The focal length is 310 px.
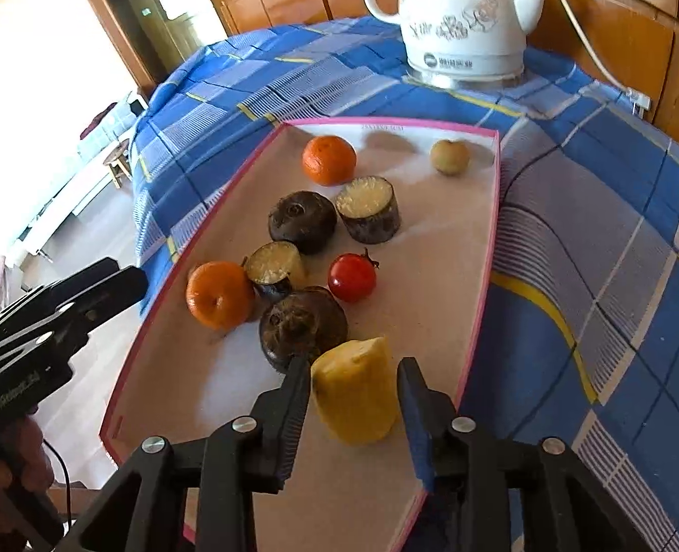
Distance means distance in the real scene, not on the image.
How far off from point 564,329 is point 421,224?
109 millimetres

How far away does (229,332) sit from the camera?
187 mm

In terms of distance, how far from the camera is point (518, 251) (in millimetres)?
148

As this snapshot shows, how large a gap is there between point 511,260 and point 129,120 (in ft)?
7.330

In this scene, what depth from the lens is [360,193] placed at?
183 mm

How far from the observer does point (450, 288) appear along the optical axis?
165 mm

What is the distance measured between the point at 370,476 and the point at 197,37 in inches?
180.49

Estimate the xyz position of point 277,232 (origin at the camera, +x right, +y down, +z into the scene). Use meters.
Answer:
(-0.039, -0.027, 0.191)

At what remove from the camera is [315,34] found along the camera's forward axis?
53.9cm

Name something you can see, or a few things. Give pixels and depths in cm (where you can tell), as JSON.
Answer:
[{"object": "cherry tomato", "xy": [352, 278], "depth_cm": 16.0}, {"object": "pink-rimmed tray", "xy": [433, 301], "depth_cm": 16.4}, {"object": "yellow fruit chunk", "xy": [355, 390], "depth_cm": 11.0}, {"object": "white kettle", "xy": [461, 12]}]

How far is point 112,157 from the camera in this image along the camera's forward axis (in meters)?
1.437

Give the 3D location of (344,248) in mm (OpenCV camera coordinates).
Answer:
(3, -18, 198)

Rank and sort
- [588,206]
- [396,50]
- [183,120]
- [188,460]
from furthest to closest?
1. [183,120]
2. [396,50]
3. [588,206]
4. [188,460]

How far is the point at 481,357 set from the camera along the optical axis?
130mm

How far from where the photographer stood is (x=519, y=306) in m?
0.132

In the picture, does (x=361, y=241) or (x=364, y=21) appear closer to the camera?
(x=361, y=241)

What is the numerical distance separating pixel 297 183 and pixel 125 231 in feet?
5.172

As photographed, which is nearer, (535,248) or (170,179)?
(535,248)
